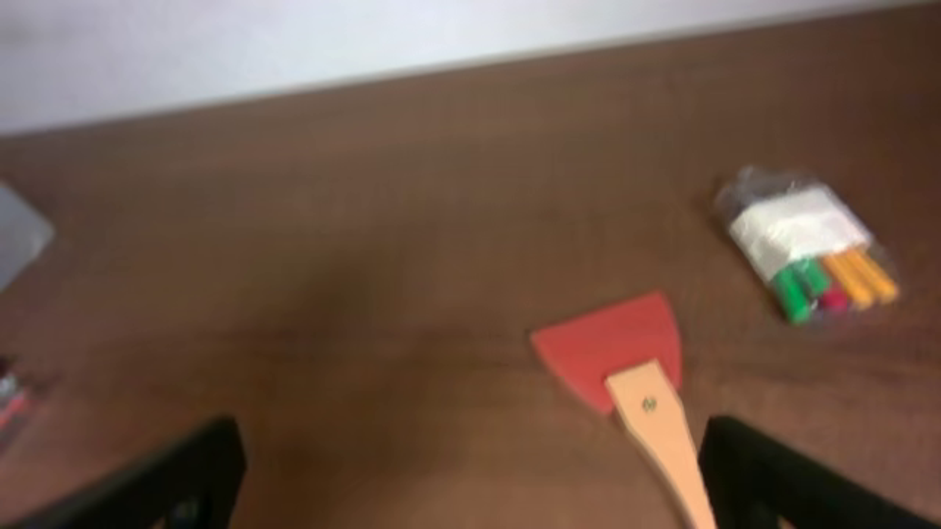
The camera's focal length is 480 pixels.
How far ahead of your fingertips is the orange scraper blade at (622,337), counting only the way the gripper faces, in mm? I'd say 196 mm.
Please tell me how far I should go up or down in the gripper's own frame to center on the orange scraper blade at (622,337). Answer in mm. Move 105 mm down.
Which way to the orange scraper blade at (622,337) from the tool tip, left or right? Right, I think.
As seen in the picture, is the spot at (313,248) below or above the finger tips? The spot at (313,248) appears above the finger tips in the picture.
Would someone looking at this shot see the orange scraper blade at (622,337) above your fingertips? Yes.
